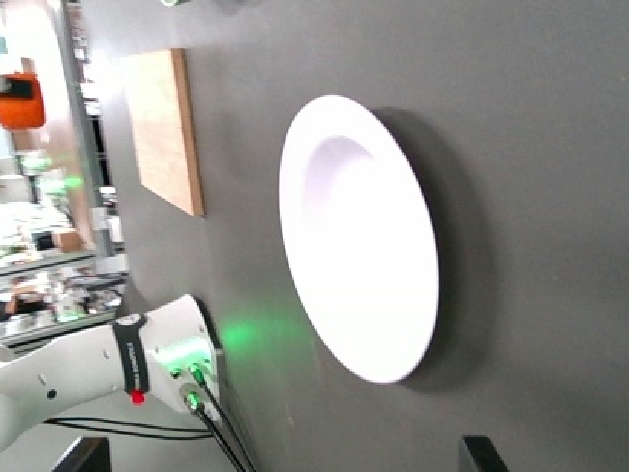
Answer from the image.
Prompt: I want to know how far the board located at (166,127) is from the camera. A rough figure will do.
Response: About 90 centimetres.

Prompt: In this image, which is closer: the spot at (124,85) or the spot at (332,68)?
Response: The spot at (332,68).

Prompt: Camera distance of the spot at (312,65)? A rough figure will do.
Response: About 51 centimetres.

